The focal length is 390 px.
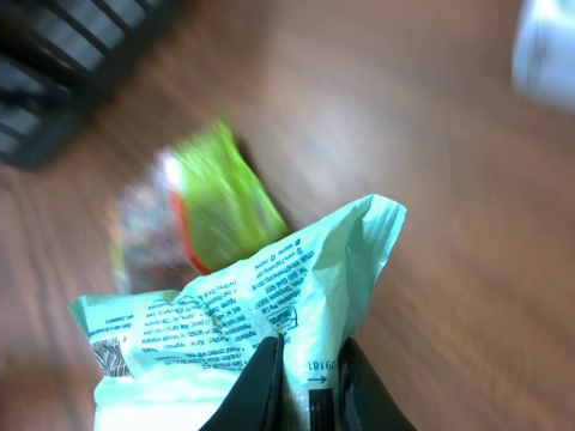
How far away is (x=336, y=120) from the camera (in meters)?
0.338

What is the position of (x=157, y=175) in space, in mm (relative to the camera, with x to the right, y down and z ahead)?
(-120, -37, 369)

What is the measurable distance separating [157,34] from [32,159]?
0.728 ft

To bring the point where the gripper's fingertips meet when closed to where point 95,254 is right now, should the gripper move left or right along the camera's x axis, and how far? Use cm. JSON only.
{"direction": "left", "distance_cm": 20.2}

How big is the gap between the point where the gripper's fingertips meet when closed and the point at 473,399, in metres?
0.182

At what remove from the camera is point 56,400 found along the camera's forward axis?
0.362 metres

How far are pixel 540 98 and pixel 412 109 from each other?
0.300ft

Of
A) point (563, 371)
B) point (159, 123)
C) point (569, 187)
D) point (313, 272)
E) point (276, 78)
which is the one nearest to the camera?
point (313, 272)

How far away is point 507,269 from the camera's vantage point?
0.784ft

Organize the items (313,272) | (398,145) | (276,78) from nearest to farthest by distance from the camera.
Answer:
(313,272) → (398,145) → (276,78)

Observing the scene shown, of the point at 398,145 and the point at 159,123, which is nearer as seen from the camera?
the point at 398,145

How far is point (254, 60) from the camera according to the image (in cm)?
41.1

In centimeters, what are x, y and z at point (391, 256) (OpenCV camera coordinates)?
(7.5, 3.0, 27.5)

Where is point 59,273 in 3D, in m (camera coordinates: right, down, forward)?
(-0.239, 0.061, 0.422)

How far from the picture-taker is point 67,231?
0.441 meters

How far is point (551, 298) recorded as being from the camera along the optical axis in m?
0.223

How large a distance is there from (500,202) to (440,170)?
0.157 ft

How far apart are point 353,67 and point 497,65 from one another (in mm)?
121

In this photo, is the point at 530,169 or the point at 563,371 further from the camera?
the point at 530,169

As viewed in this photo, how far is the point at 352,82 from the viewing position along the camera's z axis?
0.346 m

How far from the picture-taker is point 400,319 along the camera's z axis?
10.12 inches

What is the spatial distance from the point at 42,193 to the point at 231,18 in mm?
310

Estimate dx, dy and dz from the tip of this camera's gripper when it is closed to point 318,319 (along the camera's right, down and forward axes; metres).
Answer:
(0.001, -0.012, -0.010)

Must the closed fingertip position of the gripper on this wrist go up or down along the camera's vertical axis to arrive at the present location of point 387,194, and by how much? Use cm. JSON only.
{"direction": "up", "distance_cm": 5.1}

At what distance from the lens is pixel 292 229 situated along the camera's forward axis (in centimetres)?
31.8

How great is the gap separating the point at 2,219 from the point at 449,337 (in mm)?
533

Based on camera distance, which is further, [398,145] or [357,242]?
[398,145]
